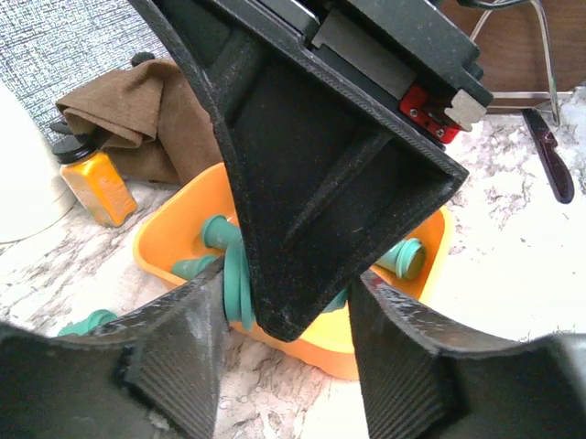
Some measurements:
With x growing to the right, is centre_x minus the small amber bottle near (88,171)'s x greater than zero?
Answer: yes
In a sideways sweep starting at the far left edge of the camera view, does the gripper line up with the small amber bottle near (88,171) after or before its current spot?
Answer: before
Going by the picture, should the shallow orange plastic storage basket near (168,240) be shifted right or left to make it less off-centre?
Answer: right
